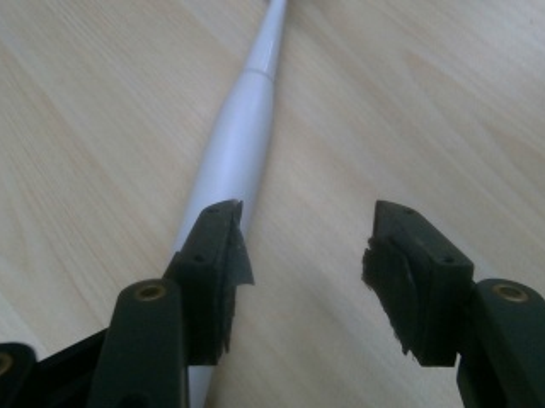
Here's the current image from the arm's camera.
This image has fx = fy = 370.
Taking 0.28 meters as the threshold, is the toothbrush @ <240, 145> beyond it from the camera? Answer: No.
Taking 0.3 meters as the threshold, is the surface at <133, 158> beyond it from the camera? Answer: No.
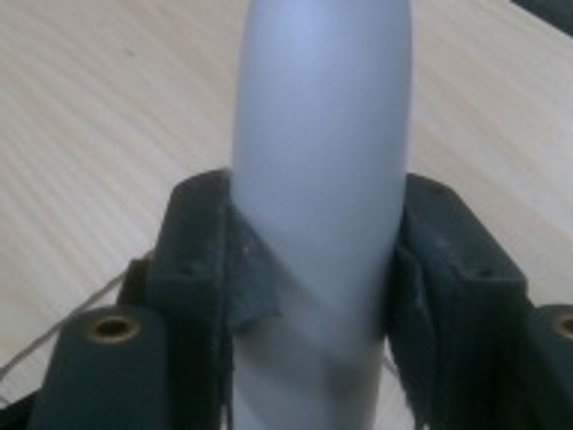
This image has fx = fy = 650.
Taking 0.2 meters as the threshold, is the surface at <19, 82> beyond it from the camera? Answer: Yes.
Taking 0.2 meters as the threshold, is the white toothbrush @ <320, 165> beyond it from the camera? Answer: No.
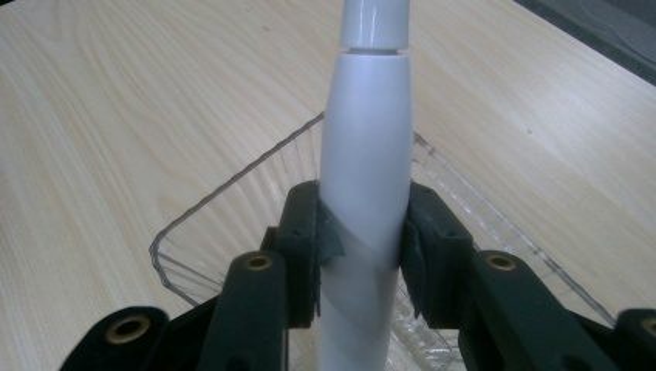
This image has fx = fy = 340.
Taking 0.18 meters as the threshold, is the white electric toothbrush @ <367, 163> beyond it from the camera? Answer: No.
Taking 0.19 meters as the threshold, is the surface at <373, 229> beyond it from the camera? Answer: No.
